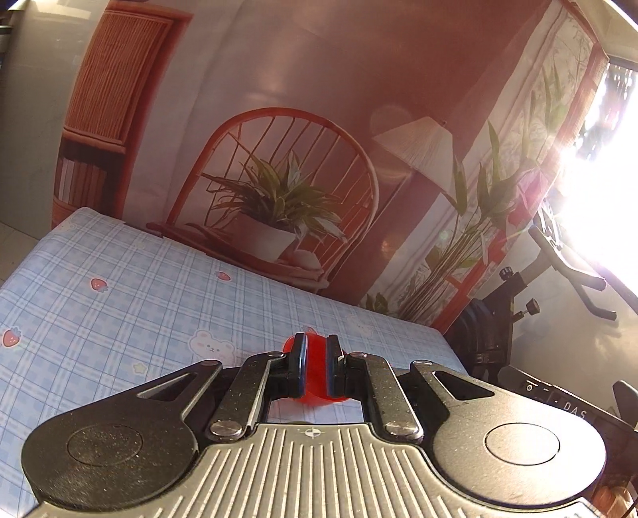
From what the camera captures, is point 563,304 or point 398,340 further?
point 563,304

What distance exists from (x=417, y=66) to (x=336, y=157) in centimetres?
24.8

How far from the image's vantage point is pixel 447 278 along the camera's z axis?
766mm

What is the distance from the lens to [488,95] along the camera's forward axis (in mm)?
481

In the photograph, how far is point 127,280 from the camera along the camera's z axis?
35.4 centimetres

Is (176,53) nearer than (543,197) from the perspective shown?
Yes

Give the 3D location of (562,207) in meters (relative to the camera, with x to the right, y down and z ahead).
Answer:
(0.857, -0.208, 0.735)

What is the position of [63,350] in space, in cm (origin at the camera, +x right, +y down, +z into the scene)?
(-26.1, 8.5, 22.0)

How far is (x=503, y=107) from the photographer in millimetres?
499

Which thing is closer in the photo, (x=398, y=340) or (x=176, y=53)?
(x=176, y=53)

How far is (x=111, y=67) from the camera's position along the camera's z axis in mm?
332

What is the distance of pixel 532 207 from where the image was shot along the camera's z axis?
0.673 meters

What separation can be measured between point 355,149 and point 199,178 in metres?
0.297

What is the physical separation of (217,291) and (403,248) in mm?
443

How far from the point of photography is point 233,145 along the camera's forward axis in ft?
1.591

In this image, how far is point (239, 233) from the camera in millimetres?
587

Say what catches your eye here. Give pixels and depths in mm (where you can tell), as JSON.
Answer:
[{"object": "checked counter", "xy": [120, 299], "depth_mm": 321}, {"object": "red dish", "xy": [317, 375]}]

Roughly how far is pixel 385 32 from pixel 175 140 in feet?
1.395
